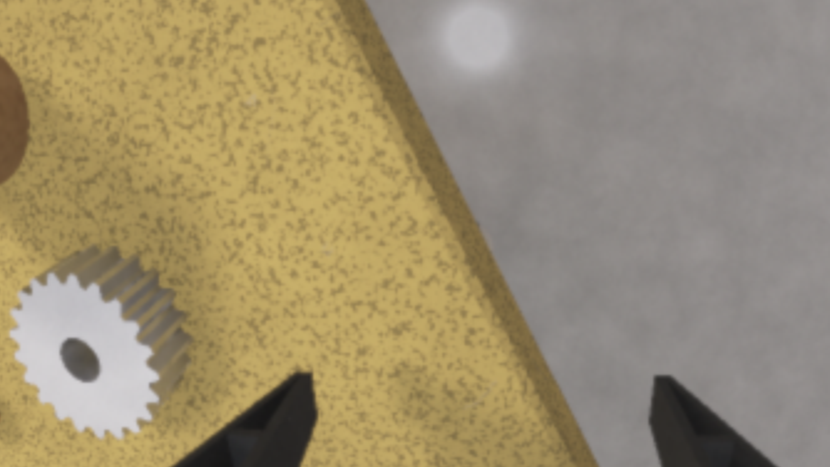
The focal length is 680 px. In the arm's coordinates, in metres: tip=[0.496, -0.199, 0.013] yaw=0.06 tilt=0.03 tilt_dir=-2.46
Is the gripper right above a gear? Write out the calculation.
Gear: at (115, 326)
Going straight down, the gripper lands at: (487, 346)
Offset right in the image ≈ -0.077 m
Offset up in the image ≈ 0.010 m
Image right, in the arm's axes = (cos(yaw), sin(yaw)) = (cos(0.06), sin(0.06)) = (0.998, 0.060)
Image up, in the arm's axes = (-sin(yaw), cos(yaw)) = (-0.060, 0.998)
Move = offset right * image right + offset up * image up = -0.077 * (0.998, 0.060) + 0.010 * (-0.060, 0.998) = (-0.077, 0.005) m
New position = tip + move = (0.496, -0.199) + (-0.077, 0.005) = (0.419, -0.194) m
Length of the move = sqrt((-0.077)^2 + 0.005^2) = 0.077 m
Lined up (within 0.02 m)? 0.077 >= 0.02, so no
